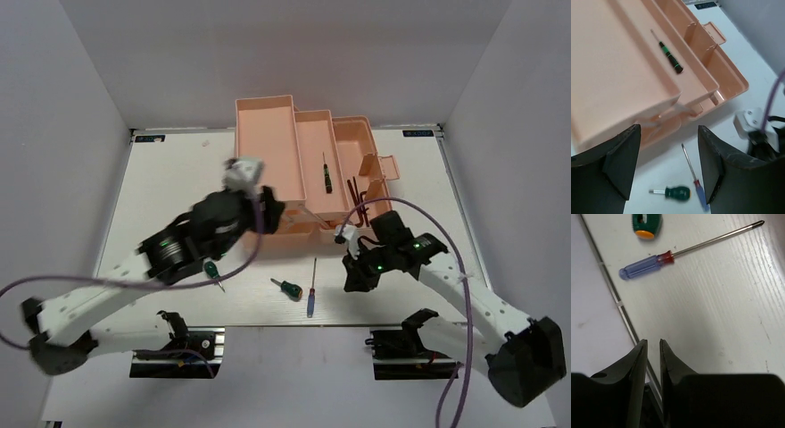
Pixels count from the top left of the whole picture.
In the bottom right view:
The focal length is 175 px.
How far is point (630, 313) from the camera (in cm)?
25.2
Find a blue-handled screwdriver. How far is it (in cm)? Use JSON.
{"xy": [652, 264], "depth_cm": 21.6}
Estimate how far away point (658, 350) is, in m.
0.247
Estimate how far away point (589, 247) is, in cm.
25.1
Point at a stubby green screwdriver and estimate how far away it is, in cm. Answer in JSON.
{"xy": [647, 223], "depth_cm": 18.9}
